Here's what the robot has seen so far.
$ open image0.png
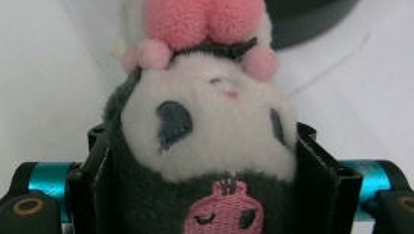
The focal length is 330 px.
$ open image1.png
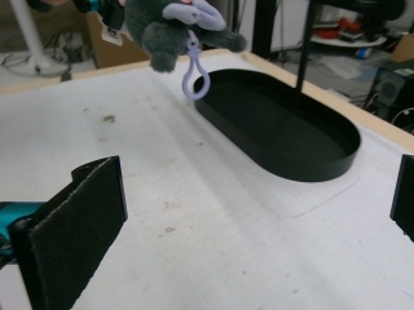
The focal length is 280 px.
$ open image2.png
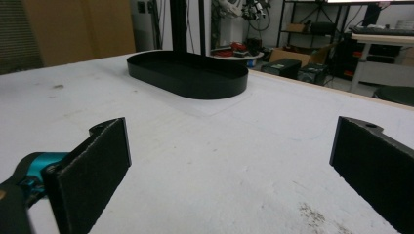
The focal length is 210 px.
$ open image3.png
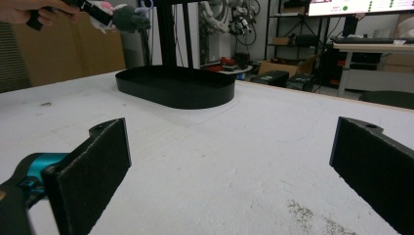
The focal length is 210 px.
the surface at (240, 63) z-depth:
309cm.
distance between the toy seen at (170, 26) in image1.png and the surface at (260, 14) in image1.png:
126cm.
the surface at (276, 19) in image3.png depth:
305cm.
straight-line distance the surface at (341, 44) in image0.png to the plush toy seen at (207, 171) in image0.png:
16cm.
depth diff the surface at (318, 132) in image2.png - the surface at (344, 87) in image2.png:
-192cm.
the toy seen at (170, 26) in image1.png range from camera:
20cm.
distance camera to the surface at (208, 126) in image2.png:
28cm.
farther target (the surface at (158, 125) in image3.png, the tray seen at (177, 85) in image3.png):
The tray seen at (177, 85) in image3.png.
